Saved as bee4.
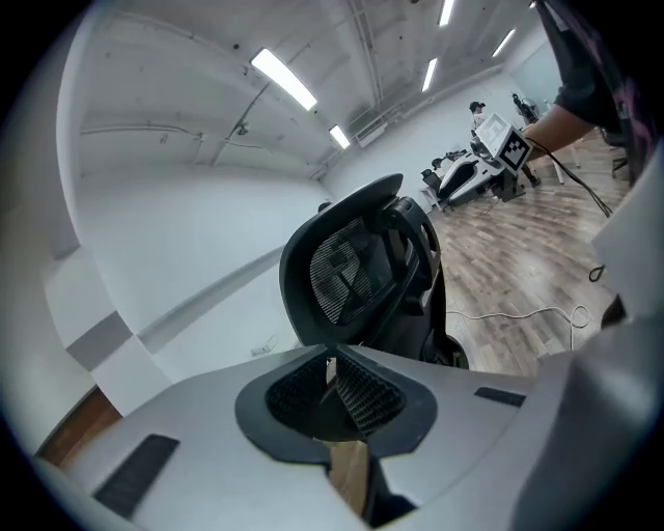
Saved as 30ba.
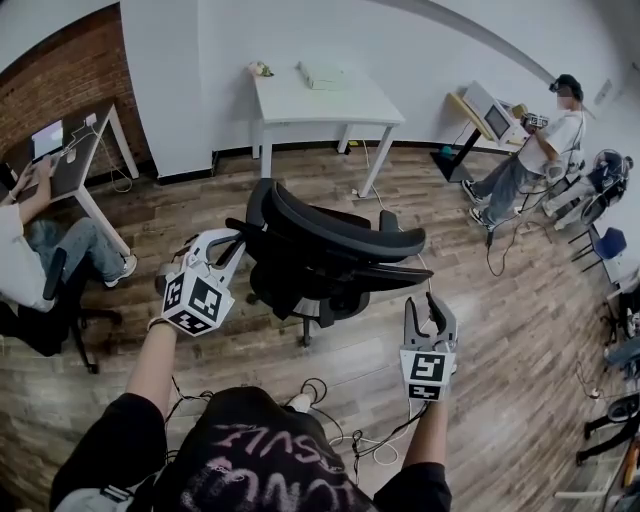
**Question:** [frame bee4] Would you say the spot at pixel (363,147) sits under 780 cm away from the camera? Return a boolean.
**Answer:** True

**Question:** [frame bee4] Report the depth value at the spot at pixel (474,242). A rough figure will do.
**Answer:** About 164 cm from the camera.

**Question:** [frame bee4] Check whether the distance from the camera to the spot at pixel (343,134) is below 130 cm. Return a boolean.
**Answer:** False

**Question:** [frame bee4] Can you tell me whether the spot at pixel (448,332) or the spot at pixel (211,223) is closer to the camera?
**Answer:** The spot at pixel (448,332), I think.

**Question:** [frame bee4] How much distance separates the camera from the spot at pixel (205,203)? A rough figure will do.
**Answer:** It's about 141 cm away.

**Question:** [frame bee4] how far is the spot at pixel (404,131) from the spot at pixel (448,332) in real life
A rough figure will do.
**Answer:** Just about 573 cm.

